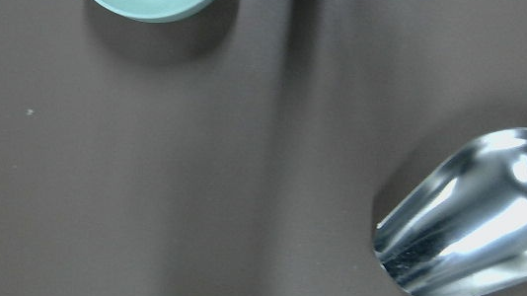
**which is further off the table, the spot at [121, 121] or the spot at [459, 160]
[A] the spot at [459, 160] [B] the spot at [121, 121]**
A

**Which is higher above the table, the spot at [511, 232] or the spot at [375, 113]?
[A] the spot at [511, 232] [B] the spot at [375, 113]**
A

